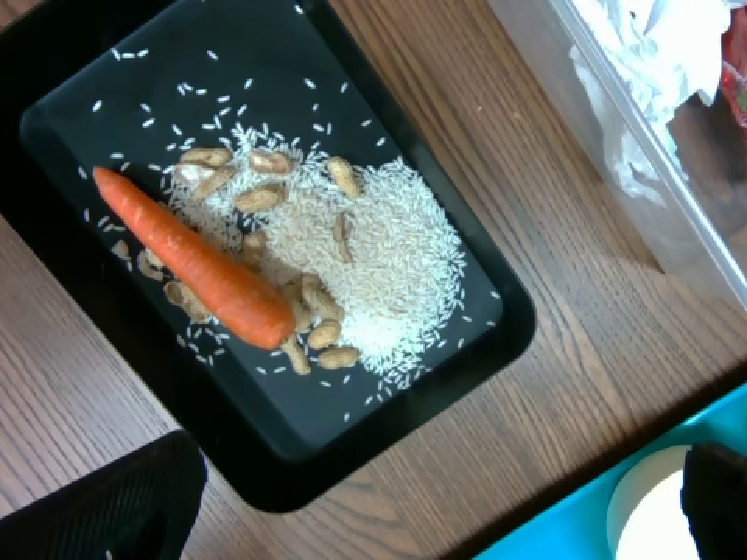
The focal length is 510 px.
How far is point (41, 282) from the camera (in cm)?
28.2
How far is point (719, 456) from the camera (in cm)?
8.5
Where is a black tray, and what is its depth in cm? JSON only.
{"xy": [282, 464], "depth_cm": 30.3}
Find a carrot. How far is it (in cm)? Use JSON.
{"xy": [248, 305], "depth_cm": 25.8}
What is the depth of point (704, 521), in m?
0.089
